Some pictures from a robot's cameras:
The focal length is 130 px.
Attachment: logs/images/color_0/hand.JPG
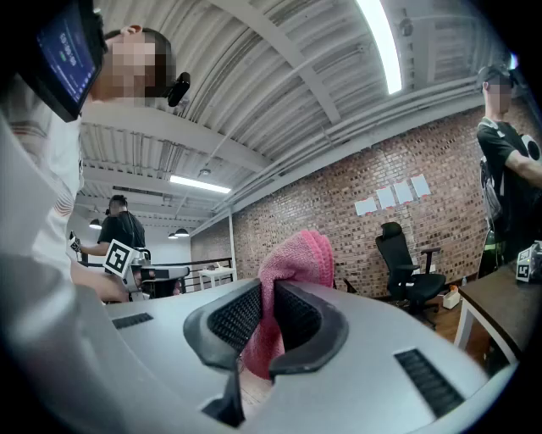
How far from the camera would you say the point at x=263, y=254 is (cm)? 300
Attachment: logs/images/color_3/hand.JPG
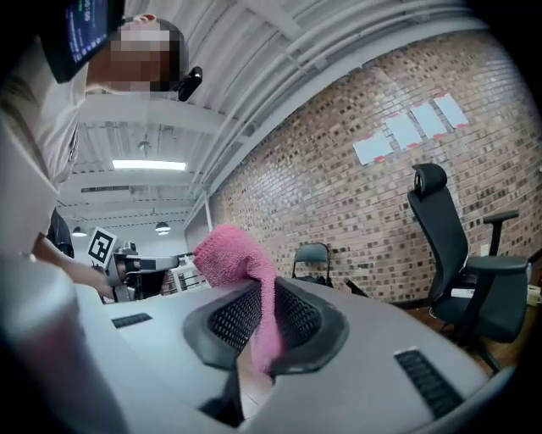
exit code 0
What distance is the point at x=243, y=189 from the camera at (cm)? 220
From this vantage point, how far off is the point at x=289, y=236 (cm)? 158
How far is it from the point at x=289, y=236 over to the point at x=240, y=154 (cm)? 170
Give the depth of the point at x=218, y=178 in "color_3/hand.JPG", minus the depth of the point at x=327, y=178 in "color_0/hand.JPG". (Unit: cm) 82
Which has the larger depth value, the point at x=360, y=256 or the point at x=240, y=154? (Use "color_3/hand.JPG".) point at x=240, y=154
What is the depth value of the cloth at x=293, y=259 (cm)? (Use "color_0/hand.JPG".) 9
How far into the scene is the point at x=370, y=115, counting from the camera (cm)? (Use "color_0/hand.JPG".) 130
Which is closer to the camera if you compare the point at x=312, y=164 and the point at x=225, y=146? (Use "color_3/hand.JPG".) point at x=312, y=164
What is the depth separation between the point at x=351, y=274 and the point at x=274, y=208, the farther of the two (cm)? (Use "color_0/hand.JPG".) 125
